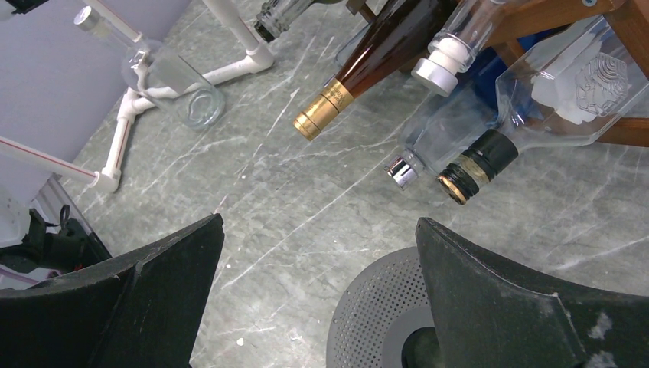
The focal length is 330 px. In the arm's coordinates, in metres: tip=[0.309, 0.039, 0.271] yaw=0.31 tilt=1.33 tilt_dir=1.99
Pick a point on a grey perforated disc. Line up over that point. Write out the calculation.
Grey perforated disc: at (382, 312)
Going straight down, the gripper lands at: (409, 283)
Gap right in the picture ~ -0.028 m
Gap up in the picture ~ -0.025 m
Picture right, in the arm's axes = (cos(yaw), sin(yaw)) = (cos(0.31), sin(0.31)) = (0.952, 0.305)
Picture up, in the arm's axes = (-sin(yaw), cos(yaw)) = (-0.305, 0.952)
Move = gap right * picture right + gap up * picture up = -0.028 * (0.952, 0.305) + (-0.025) * (-0.305, 0.952) = (-0.019, -0.032) m
Goal = tip + move = (0.309, 0.039) + (-0.019, -0.032) = (0.290, 0.007) m
Length of the move = sqrt((-0.019)**2 + (-0.032)**2) = 0.037 m
Already lined up (within 0.02 m)? 0.037 >= 0.02, so no
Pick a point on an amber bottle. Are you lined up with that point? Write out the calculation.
Amber bottle: at (411, 19)
Going straight down, the gripper lands at: (409, 283)
Gap right in the picture ~ 0.045 m
Gap up in the picture ~ 0.221 m
Picture right, in the arm's axes = (cos(yaw), sin(yaw)) = (cos(0.31), sin(0.31)) = (0.952, 0.305)
Picture up, in the arm's axes = (-sin(yaw), cos(yaw)) = (-0.305, 0.952)
Move = gap right * picture right + gap up * picture up = 0.045 * (0.952, 0.305) + 0.221 * (-0.305, 0.952) = (-0.025, 0.224) m
Goal = tip + move = (0.309, 0.039) + (-0.025, 0.224) = (0.284, 0.263) m
Length of the move = sqrt((-0.025)**2 + 0.224**2) = 0.225 m
Lined up (within 0.02 m)? 0.225 >= 0.02, so no
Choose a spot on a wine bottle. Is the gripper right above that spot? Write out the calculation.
Wine bottle: at (575, 83)
Going straight down, the gripper lands at: (409, 283)
Gap right in the picture ~ 0.142 m
Gap up in the picture ~ 0.102 m
Picture right, in the arm's axes = (cos(yaw), sin(yaw)) = (cos(0.31), sin(0.31)) = (0.952, 0.305)
Picture up, in the arm's axes = (-sin(yaw), cos(yaw)) = (-0.305, 0.952)
Move = gap right * picture right + gap up * picture up = 0.142 * (0.952, 0.305) + 0.102 * (-0.305, 0.952) = (0.104, 0.140) m
Goal = tip + move = (0.309, 0.039) + (0.104, 0.140) = (0.413, 0.179) m
Length of the move = sqrt(0.104**2 + 0.140**2) = 0.174 m
Lined up (within 0.02 m)? 0.174 >= 0.02, so no
